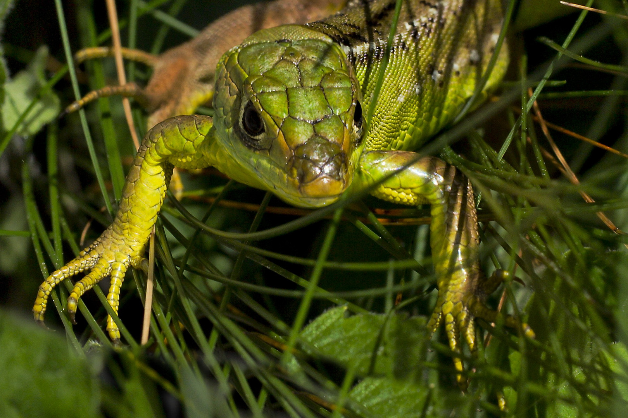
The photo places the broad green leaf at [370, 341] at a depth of 10 centimetres.
